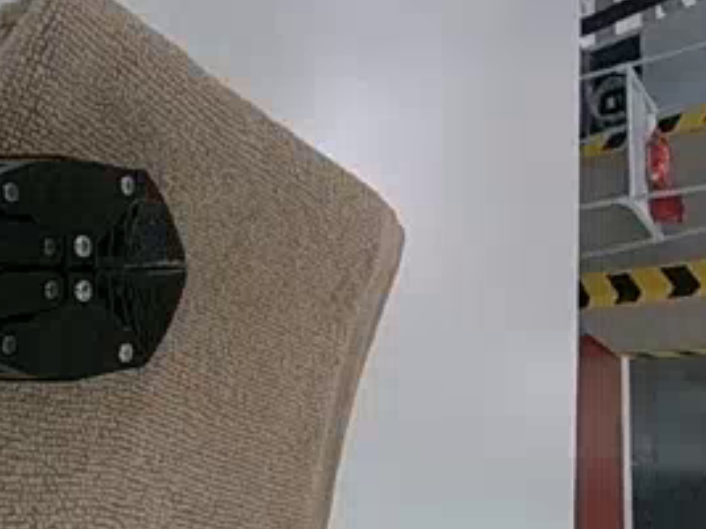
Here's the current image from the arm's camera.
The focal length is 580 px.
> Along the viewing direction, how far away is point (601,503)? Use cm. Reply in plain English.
From where the picture was taken, point (601,503) is about 243.9 cm away.
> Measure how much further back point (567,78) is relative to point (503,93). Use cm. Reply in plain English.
Depth-wise, point (567,78) exceeds point (503,93) by 9.3 cm.
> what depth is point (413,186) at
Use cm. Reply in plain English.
The range from the camera to point (413,186) is 34.1 cm.
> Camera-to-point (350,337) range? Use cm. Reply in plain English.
As far as I can tell, point (350,337) is 27.3 cm from the camera.
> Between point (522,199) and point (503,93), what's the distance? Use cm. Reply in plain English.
Point (522,199) and point (503,93) are 8.4 cm apart.
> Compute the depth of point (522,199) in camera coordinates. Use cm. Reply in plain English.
Point (522,199) is at a depth of 43.3 cm.
